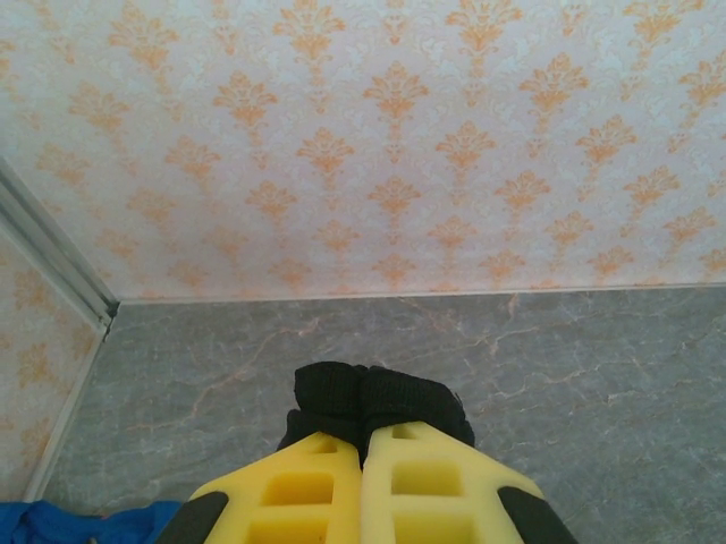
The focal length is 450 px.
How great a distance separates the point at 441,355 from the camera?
1.813 feet

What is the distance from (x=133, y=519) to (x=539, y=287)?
1.795 ft

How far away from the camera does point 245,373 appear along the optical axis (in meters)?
0.553

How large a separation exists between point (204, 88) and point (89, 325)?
1.335 feet

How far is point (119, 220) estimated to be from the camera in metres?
0.540

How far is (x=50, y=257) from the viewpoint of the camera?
21.66 inches

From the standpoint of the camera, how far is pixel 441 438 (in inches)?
2.97

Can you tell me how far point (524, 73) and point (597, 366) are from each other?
1.142 feet

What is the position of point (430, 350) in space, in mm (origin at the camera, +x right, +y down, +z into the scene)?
(91, 97, 557)

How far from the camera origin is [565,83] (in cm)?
40.1

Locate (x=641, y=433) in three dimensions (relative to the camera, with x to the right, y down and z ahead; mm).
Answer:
(307, 173, 477)

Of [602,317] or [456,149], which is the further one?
[602,317]

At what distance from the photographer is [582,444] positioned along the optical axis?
47.4 cm

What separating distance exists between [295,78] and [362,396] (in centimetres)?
37.9

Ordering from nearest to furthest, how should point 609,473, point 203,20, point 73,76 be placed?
point 203,20 < point 73,76 < point 609,473

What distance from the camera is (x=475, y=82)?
402 mm

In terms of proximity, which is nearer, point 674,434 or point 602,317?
point 674,434

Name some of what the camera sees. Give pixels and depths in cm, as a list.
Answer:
- t-shirt [85, 526]: 43.2 cm
